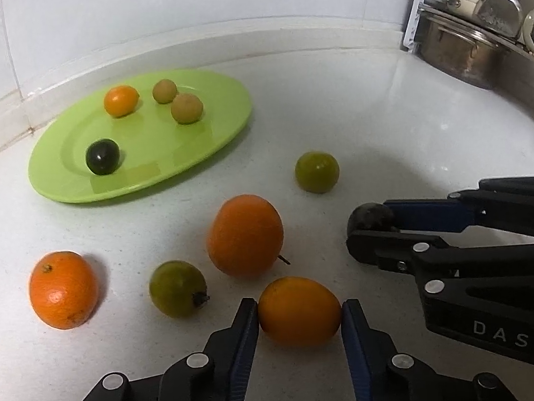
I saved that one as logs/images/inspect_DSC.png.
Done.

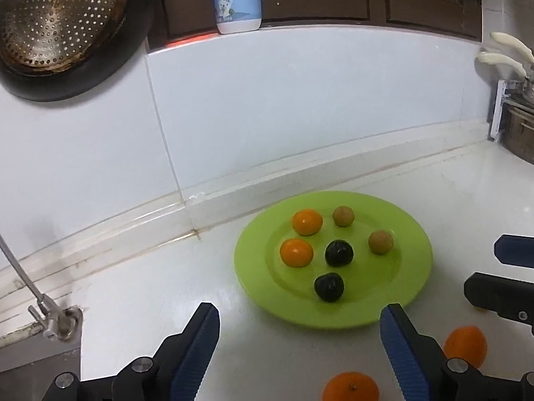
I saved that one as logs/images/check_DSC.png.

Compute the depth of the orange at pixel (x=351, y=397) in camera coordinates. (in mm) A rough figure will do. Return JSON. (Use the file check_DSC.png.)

{"value_mm": 175}

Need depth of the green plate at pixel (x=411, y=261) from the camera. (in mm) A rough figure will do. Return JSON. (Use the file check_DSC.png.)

{"value_mm": 296}

